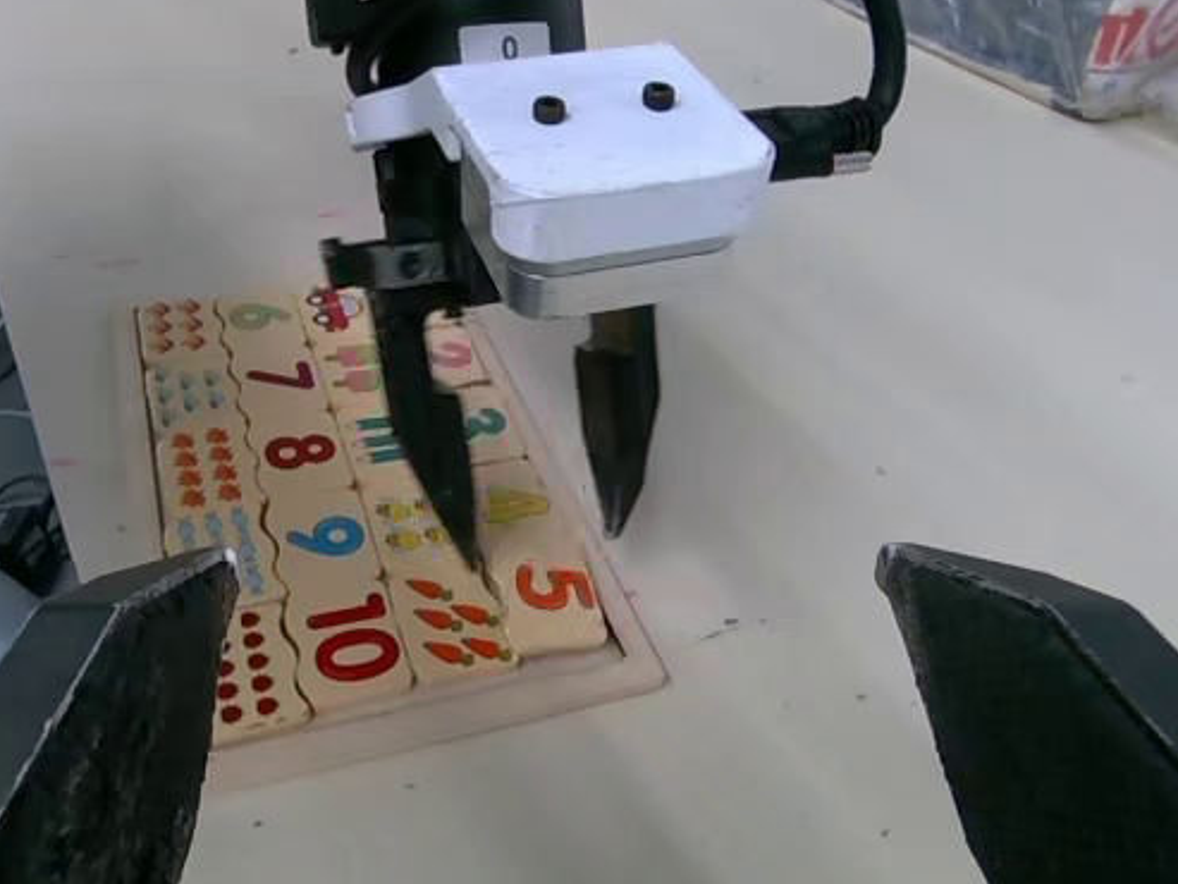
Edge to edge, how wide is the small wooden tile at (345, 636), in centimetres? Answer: 2.6
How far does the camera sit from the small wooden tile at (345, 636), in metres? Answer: 0.240
